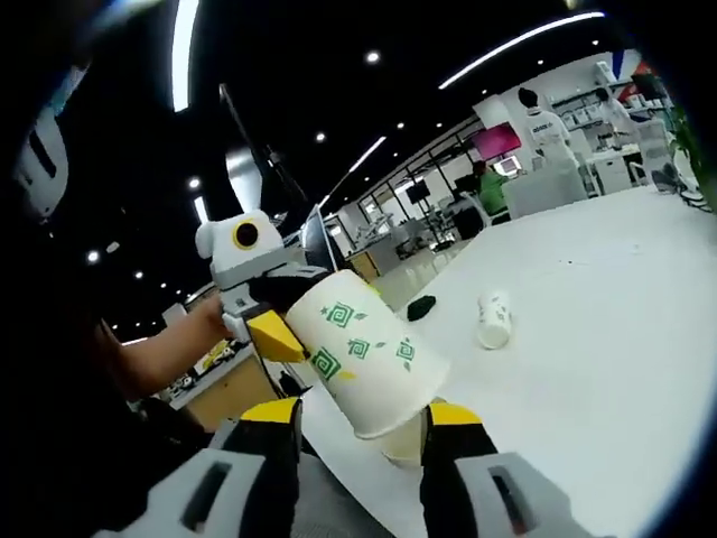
how far apart point 409,165 and point 288,272
(A) 902 inches
(B) 459 inches
(C) 234 inches
(D) 119 inches
(C) 234 inches
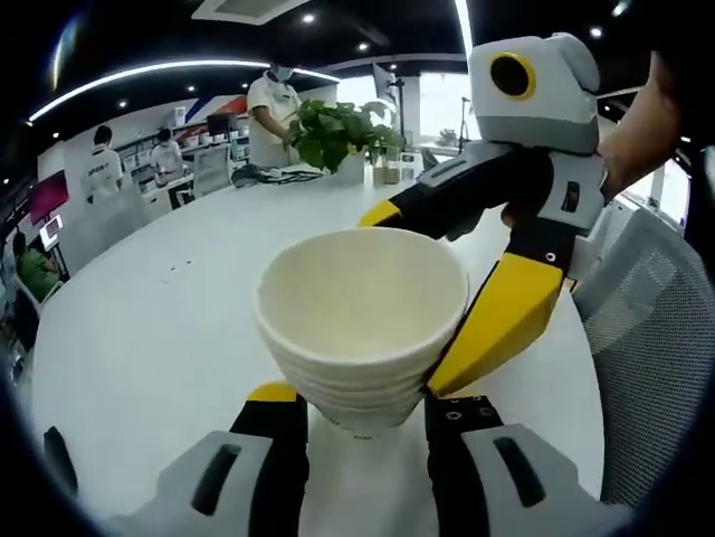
how far apart point 340,312 and point 540,374
(A) 2 inches
(B) 8 inches
(C) 4 inches
(B) 8 inches
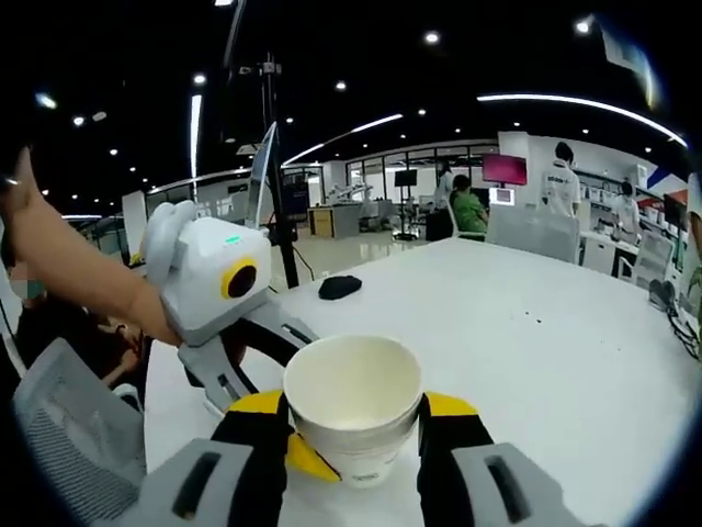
how far apart point 298,314 and point 310,286
(A) 11 inches
(B) 6 inches
(B) 6 inches
